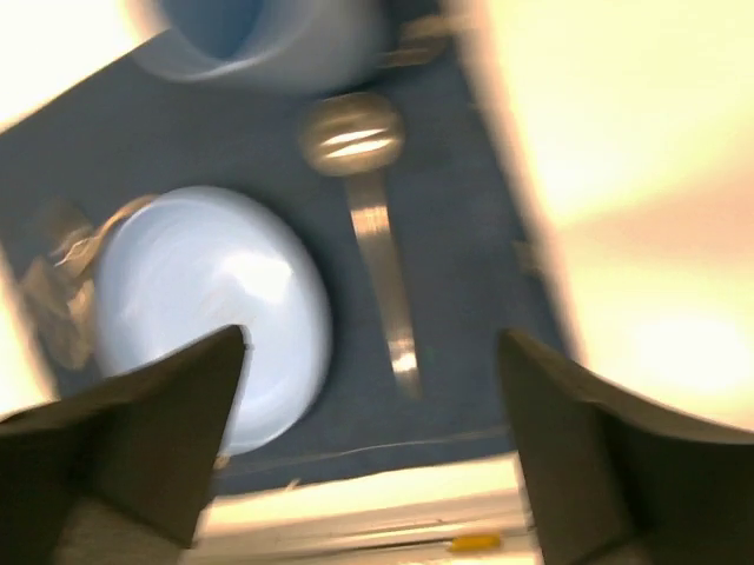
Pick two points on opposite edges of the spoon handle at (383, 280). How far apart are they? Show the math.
True span: about 15.8 cm
Edge pixels: (361, 173), (408, 394)
Span in the image = sqrt((408 - 361)^2 + (394 - 173)^2) = 226 px
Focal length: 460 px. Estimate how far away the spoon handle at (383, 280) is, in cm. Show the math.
Depth = focal length * true span / span in the image = 460 * 15.8 / 226 = 32.2 cm
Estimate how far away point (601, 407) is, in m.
0.083
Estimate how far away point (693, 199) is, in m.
0.261
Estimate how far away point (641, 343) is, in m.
0.282
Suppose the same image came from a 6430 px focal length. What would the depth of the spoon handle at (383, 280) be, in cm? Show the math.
Depth = focal length * true span / span in the image = 6430 * 15.8 / 226 = 449.5 cm
